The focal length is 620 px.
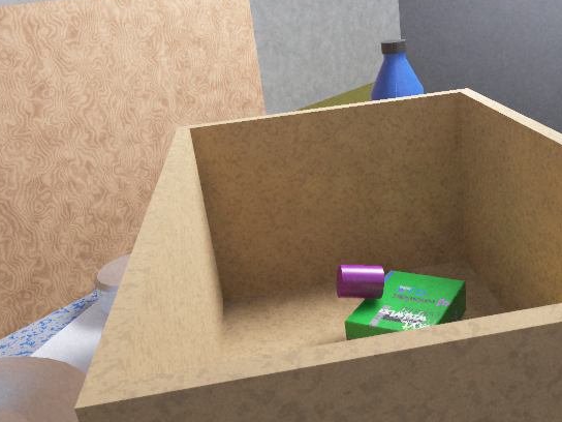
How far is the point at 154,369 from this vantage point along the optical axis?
262 millimetres

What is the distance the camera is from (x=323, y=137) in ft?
1.807

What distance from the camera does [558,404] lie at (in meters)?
0.209

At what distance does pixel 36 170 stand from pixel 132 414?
63.4 centimetres

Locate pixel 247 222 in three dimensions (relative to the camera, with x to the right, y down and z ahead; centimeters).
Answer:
(-3.0, 1.1, 57.4)

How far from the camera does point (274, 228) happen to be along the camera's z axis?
57.7 centimetres

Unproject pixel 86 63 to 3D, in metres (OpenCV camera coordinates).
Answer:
(-0.238, -0.181, 0.800)

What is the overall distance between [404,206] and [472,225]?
66 millimetres

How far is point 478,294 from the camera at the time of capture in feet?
1.771

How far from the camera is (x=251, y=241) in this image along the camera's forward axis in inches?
22.85

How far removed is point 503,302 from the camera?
511 millimetres

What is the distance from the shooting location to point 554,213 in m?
0.393

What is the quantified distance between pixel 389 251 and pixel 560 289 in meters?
0.211

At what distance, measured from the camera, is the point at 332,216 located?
0.577 metres

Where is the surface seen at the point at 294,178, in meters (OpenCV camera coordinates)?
(0.013, -0.029, 0.562)
